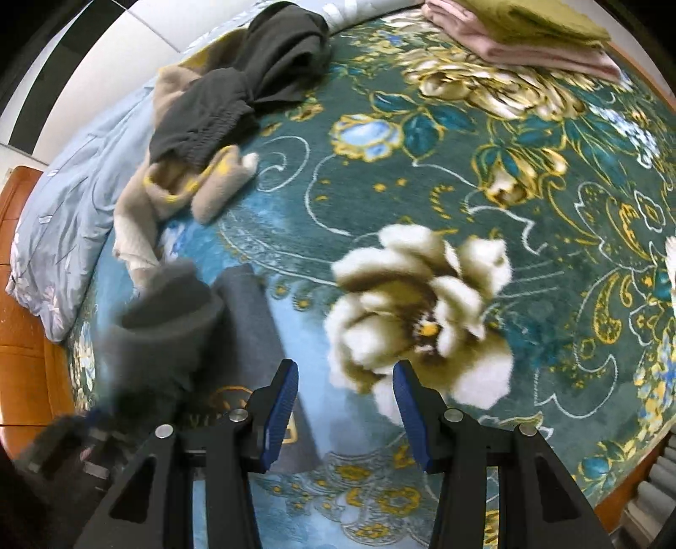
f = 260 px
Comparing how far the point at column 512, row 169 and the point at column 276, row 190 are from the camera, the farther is the point at column 276, row 190.
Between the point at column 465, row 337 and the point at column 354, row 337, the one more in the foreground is the point at column 465, row 337.
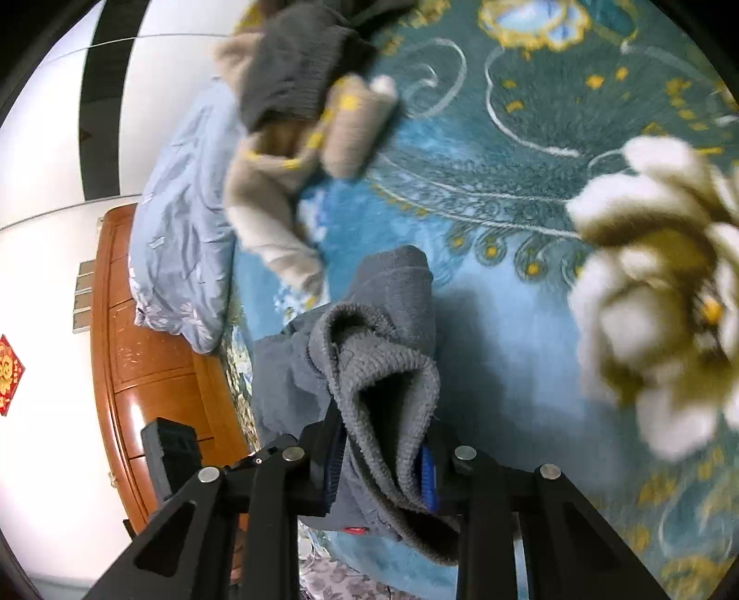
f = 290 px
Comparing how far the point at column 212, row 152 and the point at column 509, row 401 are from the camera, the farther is the point at column 212, row 152.
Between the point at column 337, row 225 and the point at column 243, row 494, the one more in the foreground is the point at column 243, row 494.
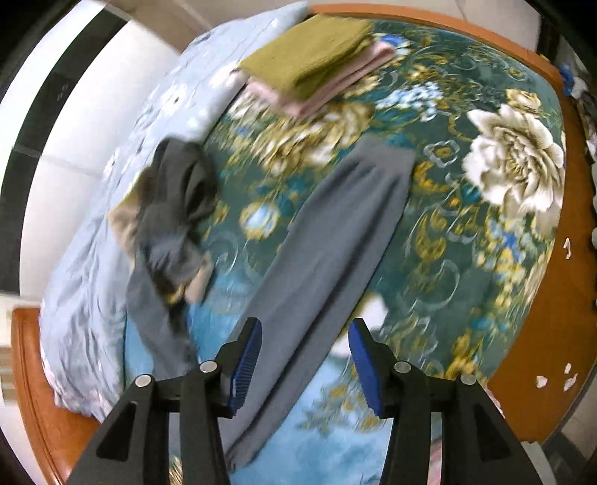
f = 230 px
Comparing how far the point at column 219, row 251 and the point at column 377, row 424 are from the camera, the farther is the point at column 219, row 251.
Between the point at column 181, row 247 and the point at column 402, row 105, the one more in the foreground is the point at column 402, row 105.
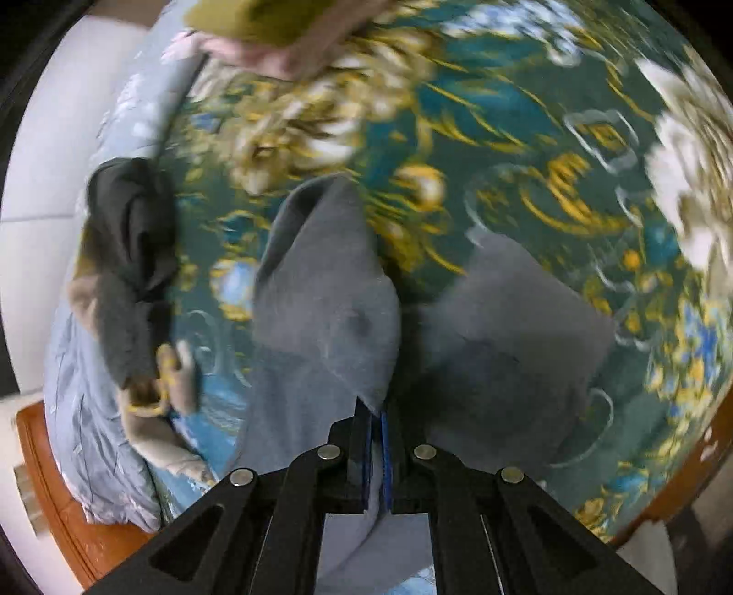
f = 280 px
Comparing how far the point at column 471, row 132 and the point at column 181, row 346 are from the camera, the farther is the point at column 181, row 346.
